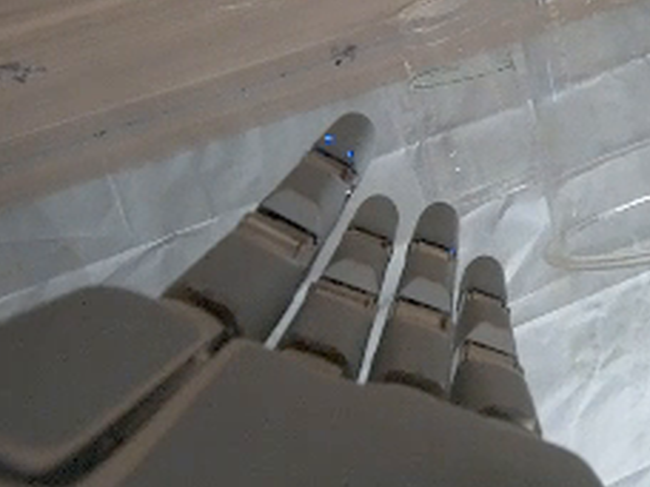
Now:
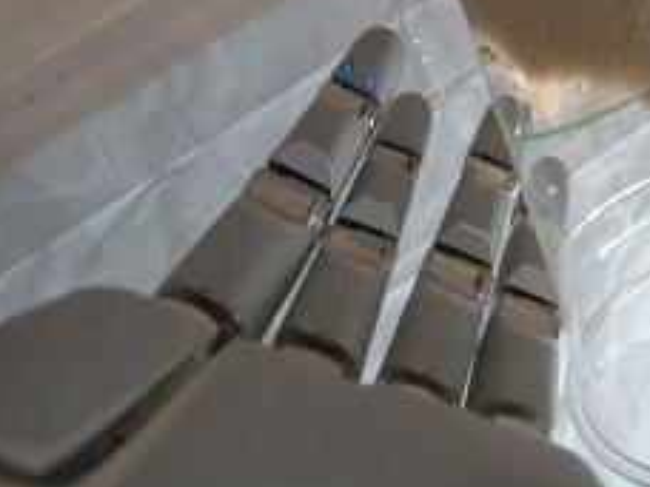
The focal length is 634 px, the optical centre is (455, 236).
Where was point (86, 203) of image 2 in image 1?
[93, 249]
